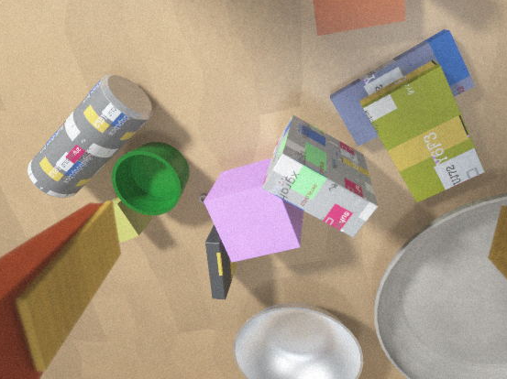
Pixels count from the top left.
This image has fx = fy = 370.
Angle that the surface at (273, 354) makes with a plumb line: 55°
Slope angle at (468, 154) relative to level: 12°
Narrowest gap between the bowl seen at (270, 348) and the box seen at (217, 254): 4.2 cm
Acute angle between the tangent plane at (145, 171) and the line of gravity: 90°
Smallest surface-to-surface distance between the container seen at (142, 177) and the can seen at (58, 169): 0.7 cm
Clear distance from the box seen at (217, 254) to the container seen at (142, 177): 4.4 cm
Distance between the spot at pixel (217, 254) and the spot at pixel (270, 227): 6.8 cm
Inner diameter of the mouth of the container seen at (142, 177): 6.2 cm
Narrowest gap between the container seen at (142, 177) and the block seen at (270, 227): 3.1 cm
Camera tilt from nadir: 29°
